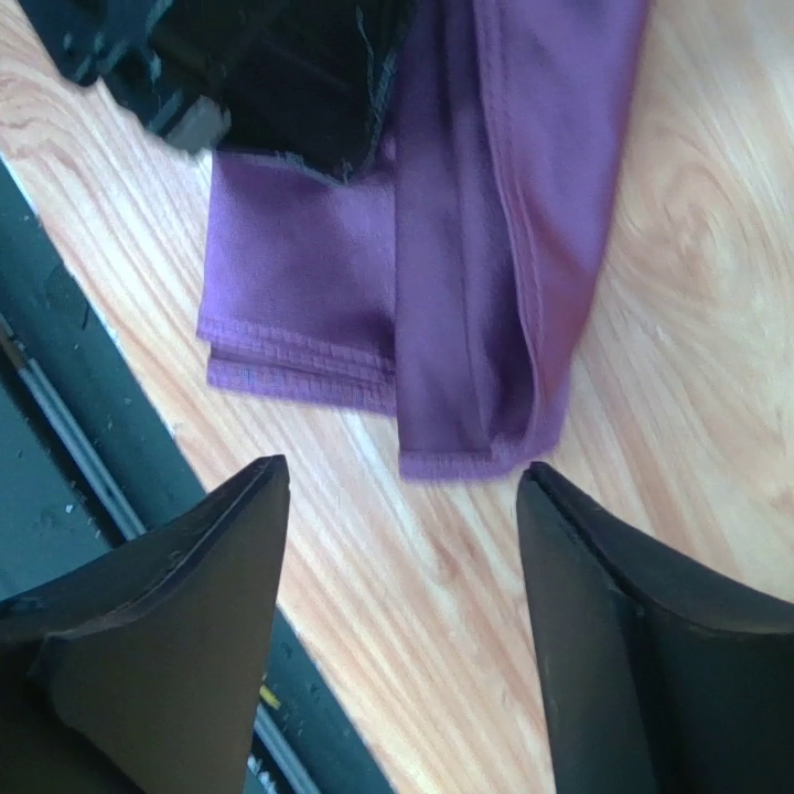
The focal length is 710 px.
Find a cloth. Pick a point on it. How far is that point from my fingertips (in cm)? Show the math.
Where the fingertips would meet: pixel (398, 476), depth ≈ 14.9 cm
Cloth: pixel (403, 282), depth ≈ 18.7 cm
Ahead = object depth − fingertip depth = 18.7 − 14.9 = 3.8 cm
Right of the fingertips ≈ 0.1 cm
Down from the fingertips ≈ -4.6 cm
Total distance = √(ahead² + right² + down²) = √(3.8² + 0.1² + (-4.6)²) = 6.0 cm
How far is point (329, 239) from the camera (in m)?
0.20
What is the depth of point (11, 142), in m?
0.21
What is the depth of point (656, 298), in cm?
20.3
